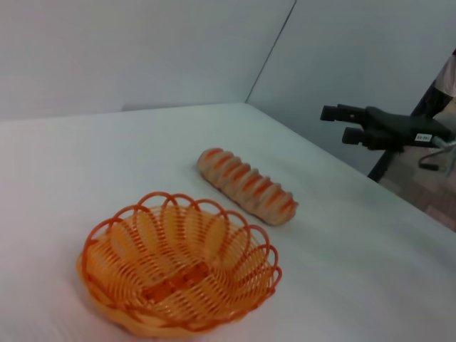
The width of the long bread is 2 inches.
At full length, the long bread measures close to 5 inches.
As the crow flies, the long bread seen at (247, 185) to the basket seen at (179, 269) is 7 inches.
Seen from the camera, of the long bread and the basket the further one is the long bread.
